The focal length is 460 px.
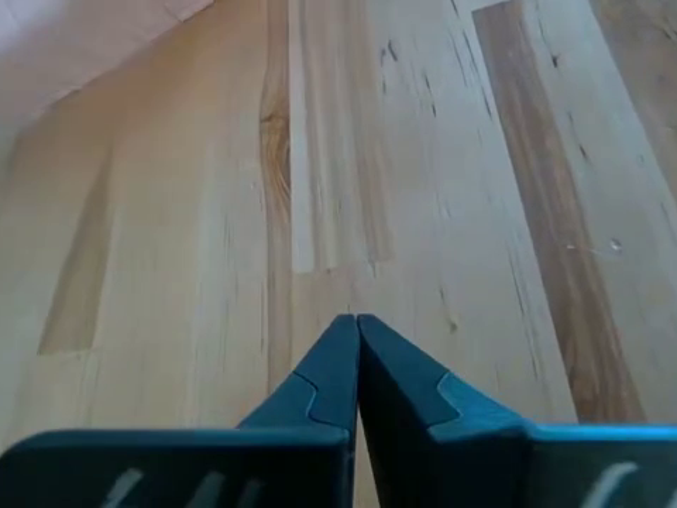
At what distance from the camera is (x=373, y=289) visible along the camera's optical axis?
16.9cm

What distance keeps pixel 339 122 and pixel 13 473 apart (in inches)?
7.49

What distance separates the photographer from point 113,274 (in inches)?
8.21

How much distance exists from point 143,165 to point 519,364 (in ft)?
0.645

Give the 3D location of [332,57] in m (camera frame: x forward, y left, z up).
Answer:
(0.225, 0.003, 0.096)

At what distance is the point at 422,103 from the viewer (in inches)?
7.79

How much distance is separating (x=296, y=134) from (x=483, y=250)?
0.327 ft

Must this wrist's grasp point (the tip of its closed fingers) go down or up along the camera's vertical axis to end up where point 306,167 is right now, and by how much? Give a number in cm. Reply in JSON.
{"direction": "up", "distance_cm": 5.7}

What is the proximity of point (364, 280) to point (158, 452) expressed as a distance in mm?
140

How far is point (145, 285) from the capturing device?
200mm

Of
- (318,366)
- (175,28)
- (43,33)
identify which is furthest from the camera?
(175,28)

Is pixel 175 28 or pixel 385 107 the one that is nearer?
pixel 385 107

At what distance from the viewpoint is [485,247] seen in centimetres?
16.4

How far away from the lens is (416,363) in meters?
0.079

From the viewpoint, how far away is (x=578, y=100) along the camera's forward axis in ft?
0.583

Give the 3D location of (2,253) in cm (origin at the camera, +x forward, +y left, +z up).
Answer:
(23.7, 18.2, 0.0)

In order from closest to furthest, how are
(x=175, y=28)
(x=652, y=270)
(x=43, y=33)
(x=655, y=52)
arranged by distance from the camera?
(x=652, y=270)
(x=655, y=52)
(x=43, y=33)
(x=175, y=28)

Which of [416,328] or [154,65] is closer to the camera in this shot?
[416,328]

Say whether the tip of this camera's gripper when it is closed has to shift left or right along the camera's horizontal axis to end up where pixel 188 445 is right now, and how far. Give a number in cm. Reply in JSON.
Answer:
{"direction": "left", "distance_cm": 1.7}

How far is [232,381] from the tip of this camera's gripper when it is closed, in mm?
81

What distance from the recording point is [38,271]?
22.3 centimetres

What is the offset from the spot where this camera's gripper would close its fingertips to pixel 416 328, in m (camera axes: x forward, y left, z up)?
(0.050, -0.022, -0.006)

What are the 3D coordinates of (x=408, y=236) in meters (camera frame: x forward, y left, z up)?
(0.174, -0.026, 0.007)

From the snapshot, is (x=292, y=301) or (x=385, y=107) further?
(x=385, y=107)

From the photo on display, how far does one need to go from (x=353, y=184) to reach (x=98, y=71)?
0.640 ft

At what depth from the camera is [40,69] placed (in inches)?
10.09

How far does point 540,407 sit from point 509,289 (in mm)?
38
